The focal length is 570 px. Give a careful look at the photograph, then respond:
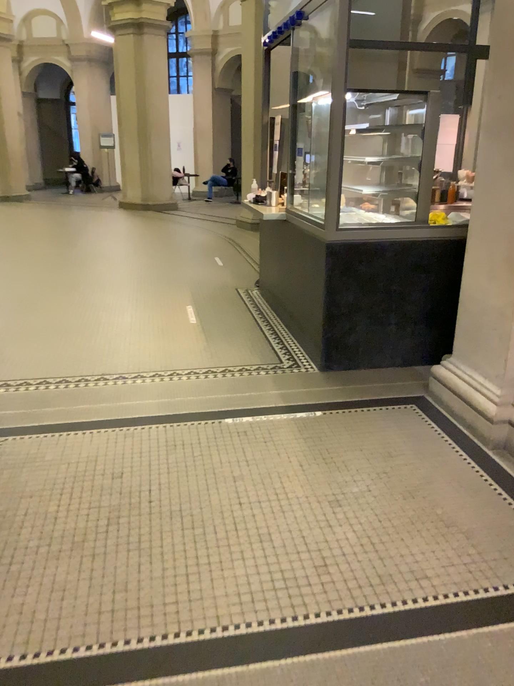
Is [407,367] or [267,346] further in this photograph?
[267,346]

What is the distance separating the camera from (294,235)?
4598 mm

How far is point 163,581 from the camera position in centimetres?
212

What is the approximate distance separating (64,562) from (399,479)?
156cm

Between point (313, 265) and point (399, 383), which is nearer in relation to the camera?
point (399, 383)

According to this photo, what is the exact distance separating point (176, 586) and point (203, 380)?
1978 millimetres

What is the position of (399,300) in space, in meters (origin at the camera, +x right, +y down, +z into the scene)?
(1.02, -0.25, 4.06)

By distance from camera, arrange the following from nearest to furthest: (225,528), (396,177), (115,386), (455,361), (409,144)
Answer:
1. (225,528)
2. (455,361)
3. (115,386)
4. (409,144)
5. (396,177)

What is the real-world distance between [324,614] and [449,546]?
65 cm

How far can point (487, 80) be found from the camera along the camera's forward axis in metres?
3.05

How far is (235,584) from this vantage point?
210cm

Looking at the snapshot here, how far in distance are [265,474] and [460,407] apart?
128 centimetres

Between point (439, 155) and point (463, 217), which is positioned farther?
point (439, 155)

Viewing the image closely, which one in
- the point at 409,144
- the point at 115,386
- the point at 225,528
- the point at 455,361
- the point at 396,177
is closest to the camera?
the point at 225,528

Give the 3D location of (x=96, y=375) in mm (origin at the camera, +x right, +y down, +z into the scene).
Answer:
(-1131, 281, 4043)

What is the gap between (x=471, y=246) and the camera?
129 inches

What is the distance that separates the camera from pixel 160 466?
2.88 metres

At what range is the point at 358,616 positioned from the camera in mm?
1958

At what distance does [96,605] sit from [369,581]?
3.25 ft

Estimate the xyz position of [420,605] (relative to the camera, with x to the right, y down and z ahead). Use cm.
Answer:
(58, 95, 201)

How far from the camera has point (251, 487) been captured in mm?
2707

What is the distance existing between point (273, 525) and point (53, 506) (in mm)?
986

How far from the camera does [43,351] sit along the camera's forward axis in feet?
14.7
